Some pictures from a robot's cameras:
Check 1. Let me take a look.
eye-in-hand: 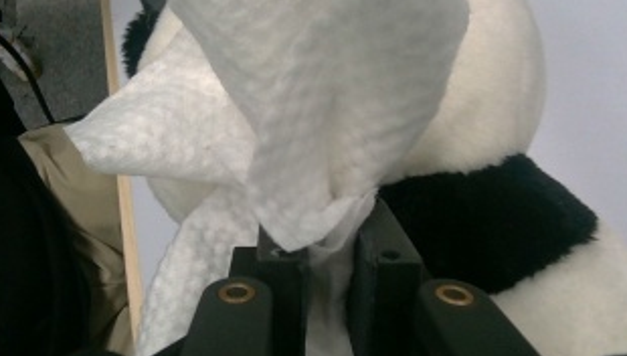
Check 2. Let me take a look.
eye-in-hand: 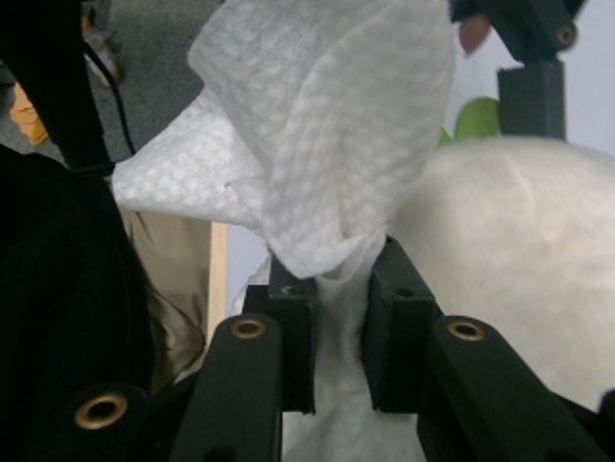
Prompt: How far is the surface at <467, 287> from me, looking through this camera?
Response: around 10.6 cm

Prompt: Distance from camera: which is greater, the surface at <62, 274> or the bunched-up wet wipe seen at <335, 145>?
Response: the surface at <62, 274>

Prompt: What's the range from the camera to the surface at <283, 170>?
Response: around 7.4 cm

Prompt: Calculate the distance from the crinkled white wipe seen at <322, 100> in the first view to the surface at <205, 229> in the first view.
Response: around 4.3 cm

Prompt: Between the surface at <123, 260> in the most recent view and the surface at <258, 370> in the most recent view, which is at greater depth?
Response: the surface at <123, 260> in the most recent view

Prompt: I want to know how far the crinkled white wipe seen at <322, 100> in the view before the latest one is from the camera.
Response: around 7.6 cm

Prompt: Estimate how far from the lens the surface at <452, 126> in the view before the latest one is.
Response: around 12.7 cm

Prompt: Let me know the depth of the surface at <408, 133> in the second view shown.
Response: around 7.4 cm

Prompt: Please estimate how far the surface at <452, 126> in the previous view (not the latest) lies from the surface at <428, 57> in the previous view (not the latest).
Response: around 5.6 cm

